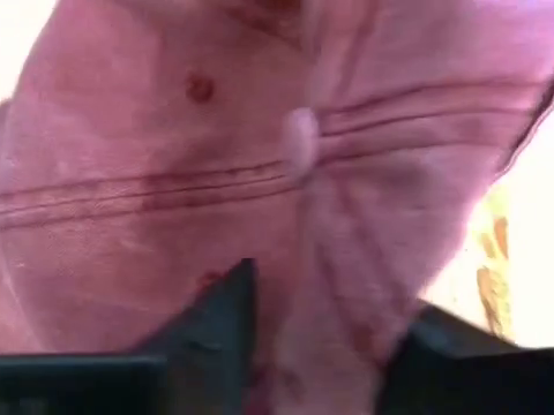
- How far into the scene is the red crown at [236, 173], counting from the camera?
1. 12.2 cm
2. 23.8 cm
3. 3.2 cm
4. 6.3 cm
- 1
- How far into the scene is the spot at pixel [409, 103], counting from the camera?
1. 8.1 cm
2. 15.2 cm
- 1
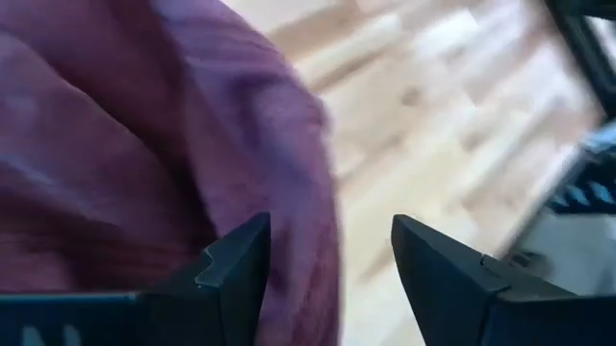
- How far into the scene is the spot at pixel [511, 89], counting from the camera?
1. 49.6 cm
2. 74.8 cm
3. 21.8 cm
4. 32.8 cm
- 1
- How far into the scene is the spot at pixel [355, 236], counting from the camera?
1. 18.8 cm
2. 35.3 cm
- 2
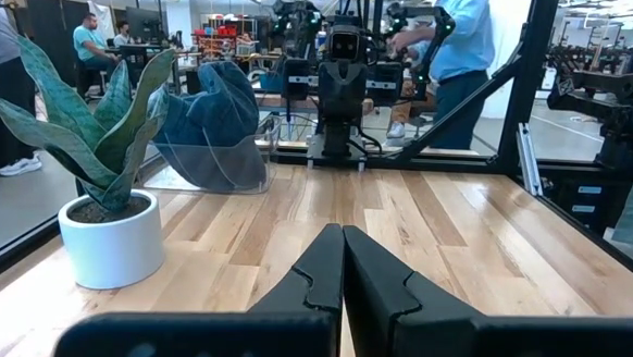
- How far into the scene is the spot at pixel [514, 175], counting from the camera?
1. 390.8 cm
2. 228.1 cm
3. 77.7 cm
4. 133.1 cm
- 3
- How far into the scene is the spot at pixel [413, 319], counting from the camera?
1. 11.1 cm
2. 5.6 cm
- 2
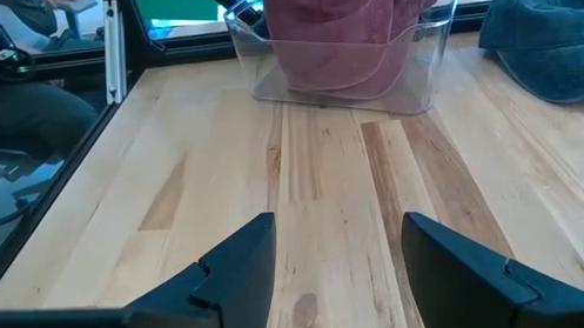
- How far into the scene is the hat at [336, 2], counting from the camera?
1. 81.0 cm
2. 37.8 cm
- 2
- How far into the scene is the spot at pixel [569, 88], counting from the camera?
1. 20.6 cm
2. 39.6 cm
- 2
